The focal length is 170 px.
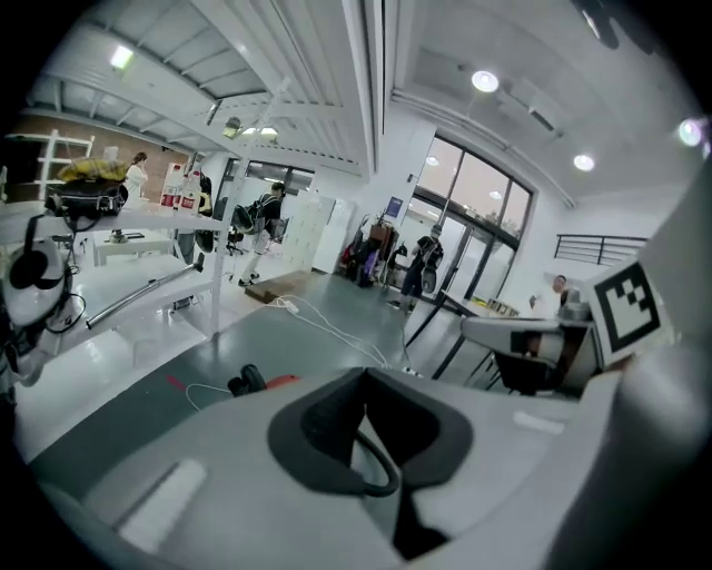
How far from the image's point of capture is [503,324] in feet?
0.385

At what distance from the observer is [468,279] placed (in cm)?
422.4

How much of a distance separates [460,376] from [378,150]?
380.4 cm

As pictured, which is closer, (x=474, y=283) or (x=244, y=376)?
(x=244, y=376)

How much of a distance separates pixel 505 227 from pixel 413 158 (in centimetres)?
318.0

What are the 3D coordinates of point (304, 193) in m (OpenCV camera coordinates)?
(-1.328, -2.129, 3.492)

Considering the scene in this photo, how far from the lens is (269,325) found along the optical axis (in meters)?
1.281

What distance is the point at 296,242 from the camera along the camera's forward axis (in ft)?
12.069

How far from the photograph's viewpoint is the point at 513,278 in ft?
12.388

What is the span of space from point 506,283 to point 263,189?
24.794 ft

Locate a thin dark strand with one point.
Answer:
[384,472]

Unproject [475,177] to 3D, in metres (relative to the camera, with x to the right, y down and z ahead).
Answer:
(3.077, -2.900, 3.546)

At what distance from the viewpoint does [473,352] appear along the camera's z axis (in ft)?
7.160

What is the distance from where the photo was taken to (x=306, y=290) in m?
2.412

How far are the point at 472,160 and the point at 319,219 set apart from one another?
173.02 inches

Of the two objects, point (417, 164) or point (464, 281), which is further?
point (464, 281)

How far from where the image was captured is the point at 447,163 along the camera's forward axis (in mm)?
3552

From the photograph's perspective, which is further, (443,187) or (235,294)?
(443,187)
